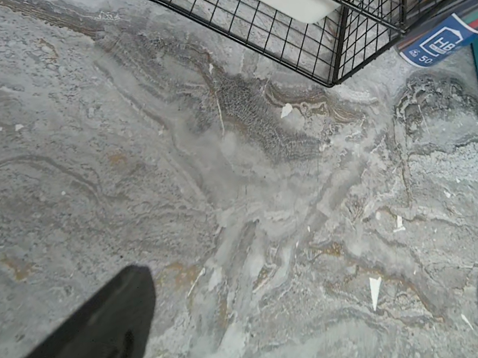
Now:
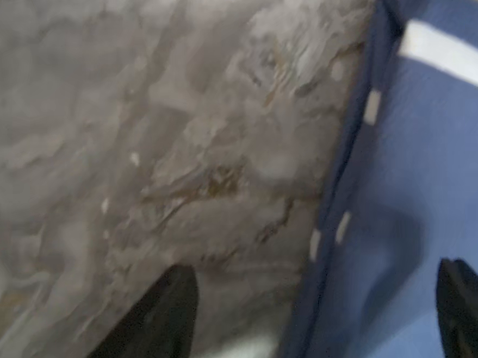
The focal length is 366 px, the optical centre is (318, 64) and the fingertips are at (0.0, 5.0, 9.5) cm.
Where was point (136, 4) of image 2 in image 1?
[317, 173]
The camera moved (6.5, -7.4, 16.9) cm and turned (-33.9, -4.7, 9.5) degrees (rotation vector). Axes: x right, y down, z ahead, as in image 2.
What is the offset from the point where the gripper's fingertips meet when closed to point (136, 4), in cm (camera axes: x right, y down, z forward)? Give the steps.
In image 1: (317, 173)
Lens distortion: small
With the camera's turn undone = (317, 173) rotated by (33.9, 4.7, -9.5) degrees = (348, -53)
Shift in x = 348 - 136 = 212 px
Pixels from centre = 348 - 318 = 30 px
Depth = (focal length * move right - pixels from centre * move ahead) / shift = (366 * 6.5 - 30 * 16.9) / 212 = (2379 - 507) / 212 = 1872 / 212 = 8.8 cm
Right of the camera = (x - centre x) * depth / focal length = (136 - 318) * 8.8 / 366 = -4.4 cm
Down from the camera = (y - centre y) * depth / focal length = (4 - 64) * 8.8 / 366 = -1.4 cm
Offset = (right, down, depth) - fingertips = (-4.4, -1.4, 8.8) - (0.0, 5.0, 9.5) = (-4.4, -6.4, -0.7) cm
Between the fingers? no
